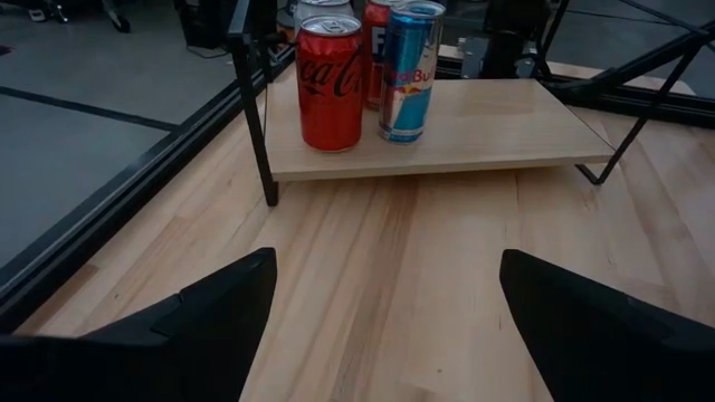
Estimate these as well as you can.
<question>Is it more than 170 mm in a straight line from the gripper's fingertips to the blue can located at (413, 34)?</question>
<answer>yep</answer>
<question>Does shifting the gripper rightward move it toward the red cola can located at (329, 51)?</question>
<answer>nope</answer>
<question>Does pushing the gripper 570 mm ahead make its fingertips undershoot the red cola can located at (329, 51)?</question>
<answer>nope</answer>
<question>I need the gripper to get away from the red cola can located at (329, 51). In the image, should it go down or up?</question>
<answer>down</answer>
